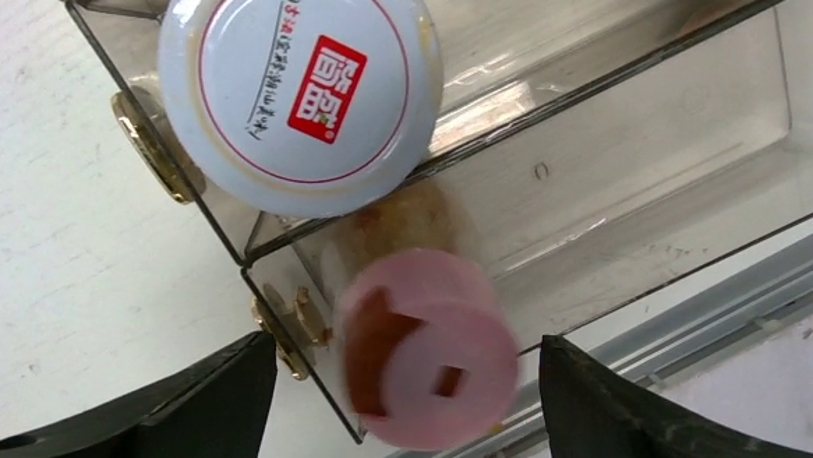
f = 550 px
Q1. how far forward must the claw go to be level with the white-red lid at (300, 62)
Report lengths in mm.
A1. Approximately 28 mm.

Q2. Is the gripper more to the left than the white-red lid at (300, 62) is? Write 1 for yes and 0 for no.
A2. 0

Q3. What's the lateral misalignment of the jar at (427, 342) relative to the jaws, in mm?
A3. Something like 6 mm to the right.

